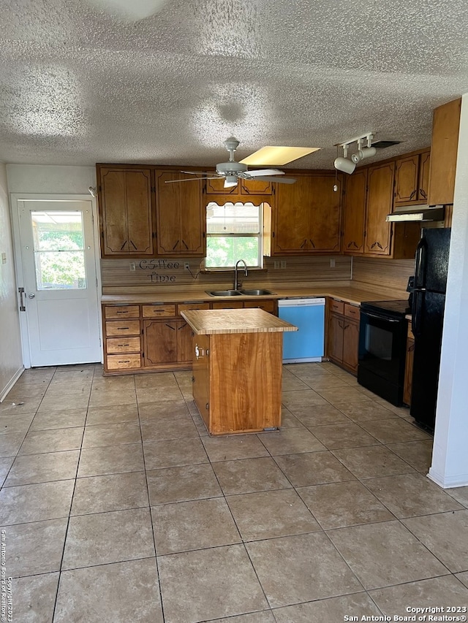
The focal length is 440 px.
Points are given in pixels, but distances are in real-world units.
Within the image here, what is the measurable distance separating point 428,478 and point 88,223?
14.6 feet

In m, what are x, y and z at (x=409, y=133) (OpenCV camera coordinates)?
(1.47, -1.49, 3.68)

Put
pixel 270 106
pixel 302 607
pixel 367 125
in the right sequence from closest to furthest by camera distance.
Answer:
1. pixel 302 607
2. pixel 270 106
3. pixel 367 125

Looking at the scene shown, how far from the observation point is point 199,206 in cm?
535

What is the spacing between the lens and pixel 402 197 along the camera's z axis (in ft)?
14.9

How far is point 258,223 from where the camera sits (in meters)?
5.90

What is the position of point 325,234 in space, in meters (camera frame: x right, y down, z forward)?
(1.20, -1.01, 5.76)

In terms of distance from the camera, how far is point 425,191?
4.18 m

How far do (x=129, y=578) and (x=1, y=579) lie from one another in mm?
602

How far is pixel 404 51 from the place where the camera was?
2041 mm

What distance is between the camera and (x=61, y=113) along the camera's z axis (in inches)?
120

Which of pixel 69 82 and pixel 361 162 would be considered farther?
pixel 361 162

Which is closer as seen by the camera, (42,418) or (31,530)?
(31,530)

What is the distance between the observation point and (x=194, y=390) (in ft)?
13.9

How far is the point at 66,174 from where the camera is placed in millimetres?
5203

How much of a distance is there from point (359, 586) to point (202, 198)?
171 inches

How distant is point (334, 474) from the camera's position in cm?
300

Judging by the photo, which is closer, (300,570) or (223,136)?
(300,570)

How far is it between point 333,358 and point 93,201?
3.53 m

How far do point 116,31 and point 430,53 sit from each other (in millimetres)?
1423

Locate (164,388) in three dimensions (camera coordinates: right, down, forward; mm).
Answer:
(-741, 823, 4734)

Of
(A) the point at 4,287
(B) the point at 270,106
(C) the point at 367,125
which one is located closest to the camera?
(B) the point at 270,106

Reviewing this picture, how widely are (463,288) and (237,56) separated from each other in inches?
71.9
